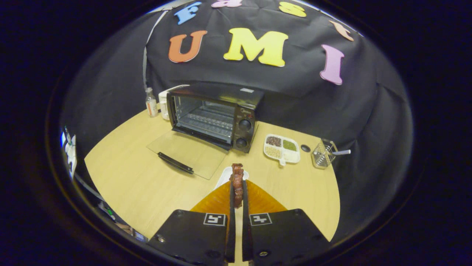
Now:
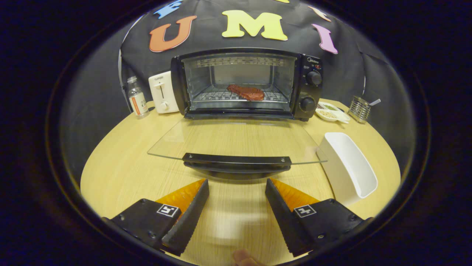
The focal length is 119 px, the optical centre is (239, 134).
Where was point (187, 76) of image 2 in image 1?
[176, 105]
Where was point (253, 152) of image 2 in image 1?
[190, 161]
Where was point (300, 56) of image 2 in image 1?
[236, 106]
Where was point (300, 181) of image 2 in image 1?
[199, 184]
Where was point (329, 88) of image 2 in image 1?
[321, 121]
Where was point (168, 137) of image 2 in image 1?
[161, 139]
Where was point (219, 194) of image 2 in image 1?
[165, 172]
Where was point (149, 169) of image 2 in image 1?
[146, 153]
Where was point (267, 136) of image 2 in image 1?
[205, 155]
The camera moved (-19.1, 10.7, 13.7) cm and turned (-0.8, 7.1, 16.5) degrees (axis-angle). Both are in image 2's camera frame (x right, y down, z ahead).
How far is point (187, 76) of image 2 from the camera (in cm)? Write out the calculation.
Same point in image 1: (176, 105)
Lens distortion: too large to triangulate
Depth by eye ~ 22.9 cm
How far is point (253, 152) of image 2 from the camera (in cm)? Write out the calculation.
Same point in image 1: (190, 161)
Lens distortion: too large to triangulate
Depth by eye ~ 20.2 cm
